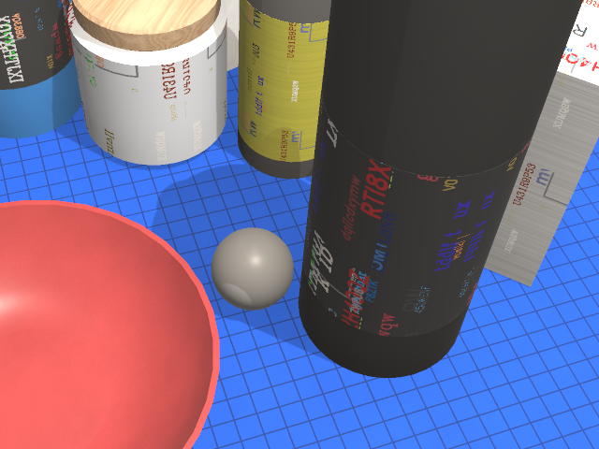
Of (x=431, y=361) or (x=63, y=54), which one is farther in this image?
(x=63, y=54)

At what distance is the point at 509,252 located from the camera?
49.9cm

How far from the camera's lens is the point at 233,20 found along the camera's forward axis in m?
0.575

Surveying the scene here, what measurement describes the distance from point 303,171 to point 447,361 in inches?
5.62

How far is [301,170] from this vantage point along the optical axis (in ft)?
1.792

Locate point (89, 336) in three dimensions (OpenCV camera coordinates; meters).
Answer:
(-0.106, 0.057, 0.471)

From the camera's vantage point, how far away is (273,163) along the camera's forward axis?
541mm

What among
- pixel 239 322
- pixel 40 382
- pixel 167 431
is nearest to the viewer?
pixel 167 431

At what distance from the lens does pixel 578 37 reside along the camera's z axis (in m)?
0.416

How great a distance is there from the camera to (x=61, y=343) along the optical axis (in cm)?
46.8

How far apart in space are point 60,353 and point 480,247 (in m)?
0.214

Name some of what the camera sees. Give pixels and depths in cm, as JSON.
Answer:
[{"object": "ball", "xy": [252, 268], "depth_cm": 46.1}]

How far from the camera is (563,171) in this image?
44.2cm

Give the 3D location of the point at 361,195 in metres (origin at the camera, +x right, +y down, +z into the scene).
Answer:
(0.025, -0.011, 0.373)

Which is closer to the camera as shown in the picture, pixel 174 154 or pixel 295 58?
pixel 295 58

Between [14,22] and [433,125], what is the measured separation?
0.874ft

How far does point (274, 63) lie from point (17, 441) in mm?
225

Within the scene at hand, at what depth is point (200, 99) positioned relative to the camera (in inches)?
20.39
